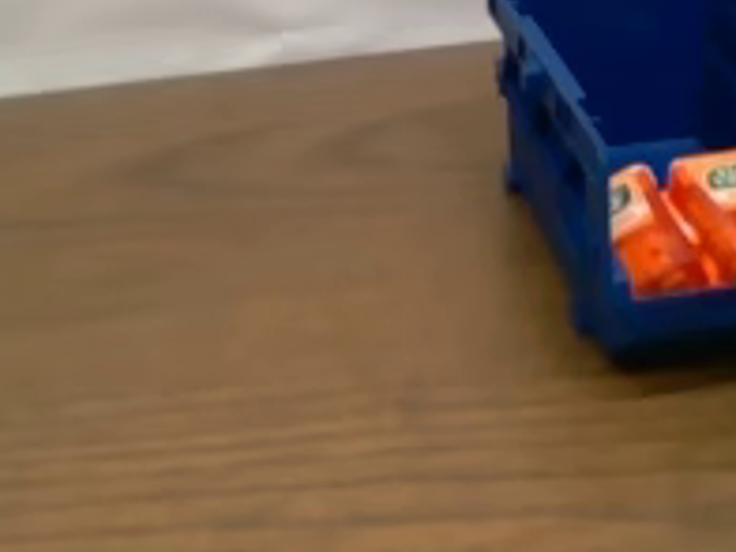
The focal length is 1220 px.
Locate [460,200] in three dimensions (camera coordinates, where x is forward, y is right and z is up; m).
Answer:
(0.500, 0.038, 0.031)

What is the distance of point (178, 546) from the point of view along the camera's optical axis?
35.0cm

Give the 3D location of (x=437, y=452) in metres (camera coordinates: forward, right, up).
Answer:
(0.374, 0.021, -0.054)

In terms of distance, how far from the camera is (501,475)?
0.364 m

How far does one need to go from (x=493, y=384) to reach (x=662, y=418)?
0.055m

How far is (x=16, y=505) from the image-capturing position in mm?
368

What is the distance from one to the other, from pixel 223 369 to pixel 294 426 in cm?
4.1

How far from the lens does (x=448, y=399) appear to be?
395 millimetres

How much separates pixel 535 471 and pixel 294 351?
0.100m

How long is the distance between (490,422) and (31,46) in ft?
1.116

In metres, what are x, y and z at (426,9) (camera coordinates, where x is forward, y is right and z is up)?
(0.612, 0.030, 0.135)

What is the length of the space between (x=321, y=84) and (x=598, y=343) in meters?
0.257

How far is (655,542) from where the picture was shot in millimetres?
338

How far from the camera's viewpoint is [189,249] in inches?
19.03

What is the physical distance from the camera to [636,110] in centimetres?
51.5

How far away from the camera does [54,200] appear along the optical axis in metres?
0.524

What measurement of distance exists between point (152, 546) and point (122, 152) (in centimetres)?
25.2

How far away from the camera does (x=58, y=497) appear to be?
0.370 meters
